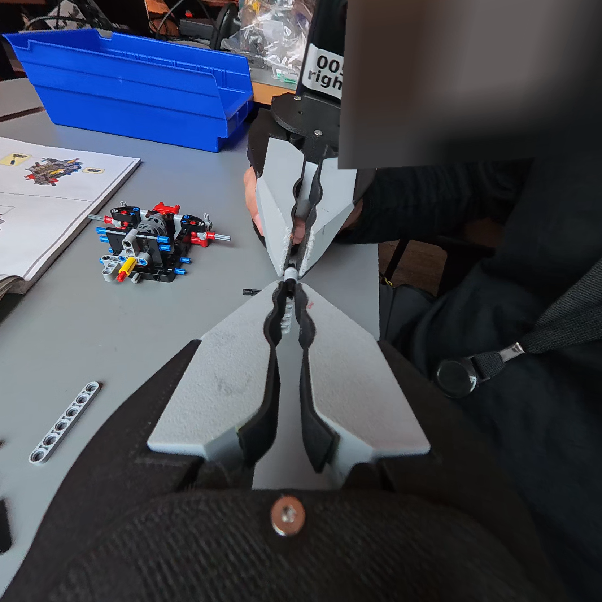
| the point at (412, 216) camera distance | 33.7 centimeters. |
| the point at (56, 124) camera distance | 46.0 centimeters. |
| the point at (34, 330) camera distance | 19.5 centimeters. |
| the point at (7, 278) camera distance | 20.4 centimeters. |
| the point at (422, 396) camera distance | 7.7 centimeters. |
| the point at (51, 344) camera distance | 19.0 centimeters. |
